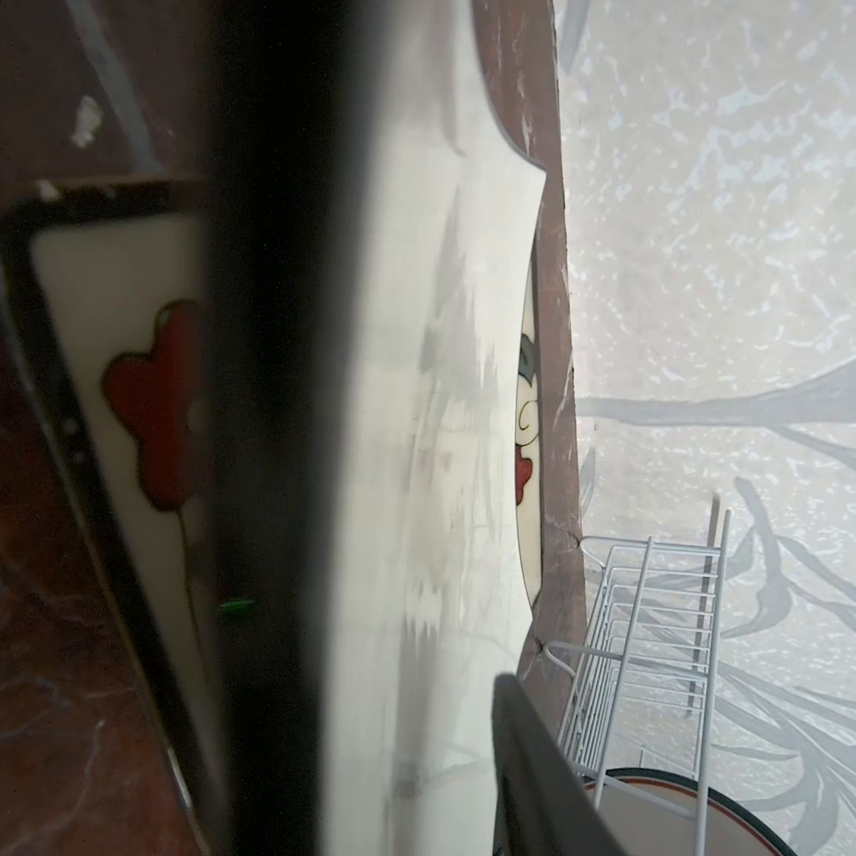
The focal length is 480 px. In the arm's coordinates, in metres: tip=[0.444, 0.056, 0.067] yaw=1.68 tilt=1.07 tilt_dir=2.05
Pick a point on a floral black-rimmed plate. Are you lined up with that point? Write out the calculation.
Floral black-rimmed plate: pixel (110, 356)
Spot straight below the gripper: (230, 626)
Offset right in the picture: about -0.027 m
Offset up in the picture: about 0.063 m
Picture right, in the arm's axes = (cos(yaw), sin(yaw)) = (cos(1.68), sin(1.68)) = (-0.109, 0.994)
Picture up, in the arm's axes = (-sin(yaw), cos(yaw)) = (-0.994, -0.109)
Move = offset right * picture right + offset up * picture up = -0.027 * (-0.109, 0.994) + 0.063 * (-0.994, -0.109) = (-0.060, -0.034) m
Goal = tip + move = (0.444, 0.056) + (-0.060, -0.034) = (0.384, 0.022) m
Length of the move = sqrt((-0.060)^2 + (-0.034)^2) = 0.069 m
Lined up (within 0.02 m)? 0.069 >= 0.02, so no
